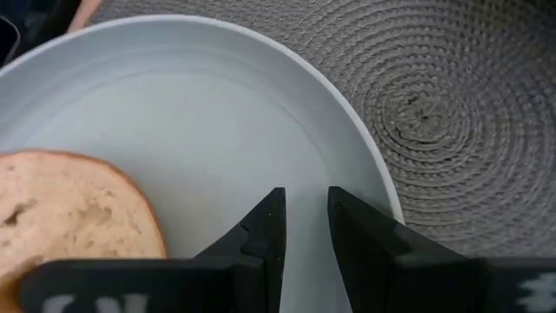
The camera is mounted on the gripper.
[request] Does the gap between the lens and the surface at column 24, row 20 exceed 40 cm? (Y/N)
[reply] N
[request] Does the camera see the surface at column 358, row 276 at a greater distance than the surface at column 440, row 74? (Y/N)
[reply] N
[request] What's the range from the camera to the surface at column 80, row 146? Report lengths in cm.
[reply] 13.2 cm
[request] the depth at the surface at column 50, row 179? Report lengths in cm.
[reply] 10.6 cm
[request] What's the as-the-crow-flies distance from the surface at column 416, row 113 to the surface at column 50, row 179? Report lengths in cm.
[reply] 15.1 cm
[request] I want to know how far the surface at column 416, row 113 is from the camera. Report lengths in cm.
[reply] 12.5 cm
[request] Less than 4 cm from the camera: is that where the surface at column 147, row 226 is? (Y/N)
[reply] N
